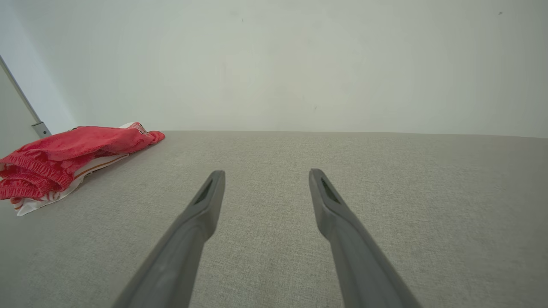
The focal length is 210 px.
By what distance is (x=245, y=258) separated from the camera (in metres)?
0.212

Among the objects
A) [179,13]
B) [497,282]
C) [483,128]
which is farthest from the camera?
[179,13]

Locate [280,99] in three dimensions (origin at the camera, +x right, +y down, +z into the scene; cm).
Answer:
(1.9, -21.7, 63.6)

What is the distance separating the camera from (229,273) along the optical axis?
7.98 inches

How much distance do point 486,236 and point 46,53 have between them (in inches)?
57.16

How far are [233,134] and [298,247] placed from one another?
348 millimetres

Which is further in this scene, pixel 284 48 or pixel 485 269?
pixel 284 48

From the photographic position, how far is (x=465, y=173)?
0.882ft

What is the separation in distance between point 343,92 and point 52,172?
25.53 inches

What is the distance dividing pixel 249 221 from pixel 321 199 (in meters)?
0.173

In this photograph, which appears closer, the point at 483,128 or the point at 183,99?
the point at 483,128

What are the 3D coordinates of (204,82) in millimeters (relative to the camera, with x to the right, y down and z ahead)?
(-230, -291, 682)

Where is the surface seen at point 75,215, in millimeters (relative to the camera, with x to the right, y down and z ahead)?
(-303, 69, 305)

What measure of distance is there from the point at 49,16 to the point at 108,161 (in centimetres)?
83.9

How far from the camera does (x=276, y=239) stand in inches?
8.83

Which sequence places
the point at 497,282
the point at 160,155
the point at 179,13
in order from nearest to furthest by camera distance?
the point at 497,282, the point at 160,155, the point at 179,13

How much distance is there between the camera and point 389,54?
49.9 cm

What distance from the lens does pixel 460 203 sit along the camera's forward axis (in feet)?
0.747

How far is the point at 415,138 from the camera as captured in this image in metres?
0.381

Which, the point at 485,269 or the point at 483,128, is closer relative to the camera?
the point at 485,269

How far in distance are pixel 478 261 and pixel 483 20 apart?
21.26 inches

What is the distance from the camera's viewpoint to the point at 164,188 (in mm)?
322

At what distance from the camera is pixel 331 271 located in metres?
0.190
